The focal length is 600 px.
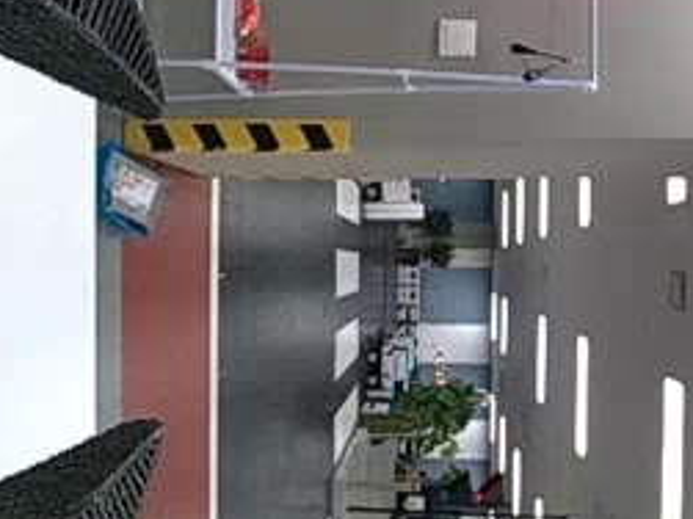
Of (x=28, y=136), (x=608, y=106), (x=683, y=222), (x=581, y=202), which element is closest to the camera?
(x=28, y=136)

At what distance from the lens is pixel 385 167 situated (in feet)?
8.184

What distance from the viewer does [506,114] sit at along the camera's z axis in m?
1.959

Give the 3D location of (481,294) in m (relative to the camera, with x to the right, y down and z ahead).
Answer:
(2.879, 0.730, 12.419)

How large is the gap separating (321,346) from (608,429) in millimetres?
2800

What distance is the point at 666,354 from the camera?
391.5 centimetres

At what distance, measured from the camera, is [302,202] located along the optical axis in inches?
201.45

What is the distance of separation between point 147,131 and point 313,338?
11.862 feet

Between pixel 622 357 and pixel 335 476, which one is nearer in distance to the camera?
pixel 622 357

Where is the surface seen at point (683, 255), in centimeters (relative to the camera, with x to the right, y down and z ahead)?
(218.2, -2.7, 367.3)

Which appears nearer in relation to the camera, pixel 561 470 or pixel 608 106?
pixel 608 106

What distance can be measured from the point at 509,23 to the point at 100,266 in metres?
1.589

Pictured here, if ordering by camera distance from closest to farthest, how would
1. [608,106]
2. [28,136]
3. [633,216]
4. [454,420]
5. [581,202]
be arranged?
1. [28,136]
2. [608,106]
3. [633,216]
4. [581,202]
5. [454,420]

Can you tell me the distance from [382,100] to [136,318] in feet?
4.071

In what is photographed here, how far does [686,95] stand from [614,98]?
233mm

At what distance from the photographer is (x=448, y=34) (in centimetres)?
198.7

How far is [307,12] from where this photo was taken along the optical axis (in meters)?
2.074

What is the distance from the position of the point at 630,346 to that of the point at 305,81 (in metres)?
3.827

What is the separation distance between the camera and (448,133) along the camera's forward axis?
2.003m

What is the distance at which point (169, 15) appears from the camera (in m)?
2.147

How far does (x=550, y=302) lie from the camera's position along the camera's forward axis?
7.914 metres

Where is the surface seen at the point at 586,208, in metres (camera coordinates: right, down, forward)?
(2.539, -0.539, 6.101)

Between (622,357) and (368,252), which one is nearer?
(622,357)
